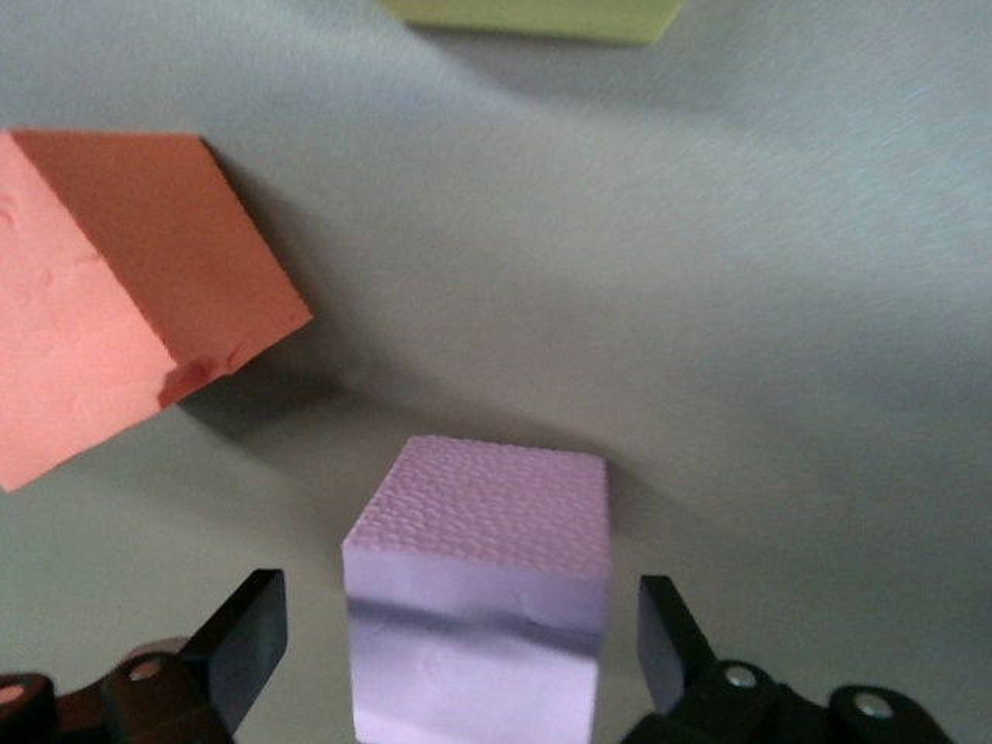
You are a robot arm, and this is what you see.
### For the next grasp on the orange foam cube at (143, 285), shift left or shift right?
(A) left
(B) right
A

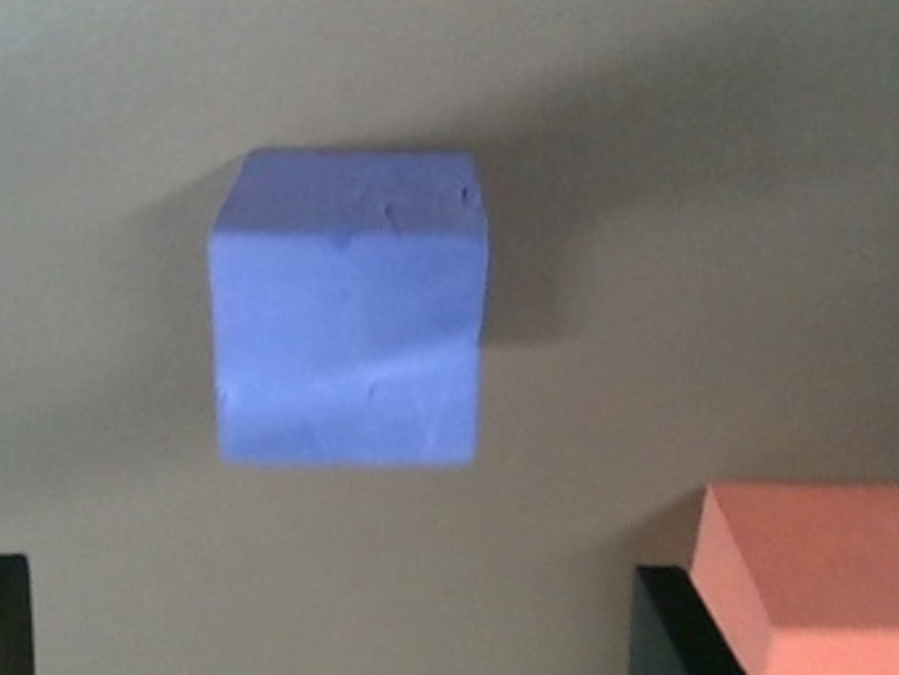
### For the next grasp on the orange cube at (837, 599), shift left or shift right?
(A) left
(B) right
B

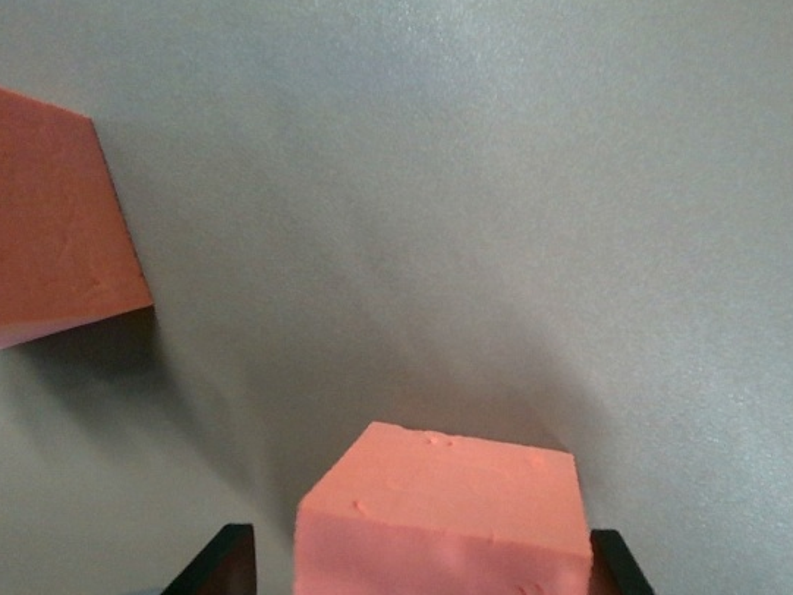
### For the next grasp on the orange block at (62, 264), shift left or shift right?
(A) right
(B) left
B

